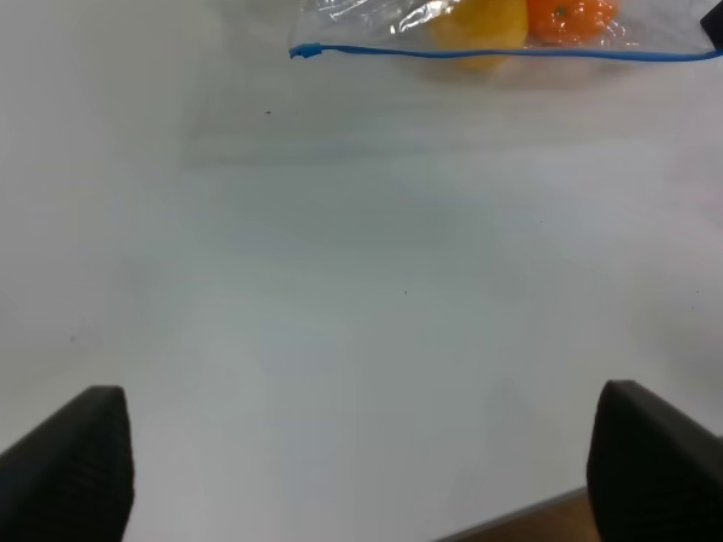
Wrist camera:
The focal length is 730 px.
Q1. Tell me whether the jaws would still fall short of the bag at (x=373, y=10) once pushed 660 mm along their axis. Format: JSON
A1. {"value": false}

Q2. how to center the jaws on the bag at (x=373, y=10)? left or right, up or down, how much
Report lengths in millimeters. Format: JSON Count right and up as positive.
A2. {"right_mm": 19, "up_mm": 34}

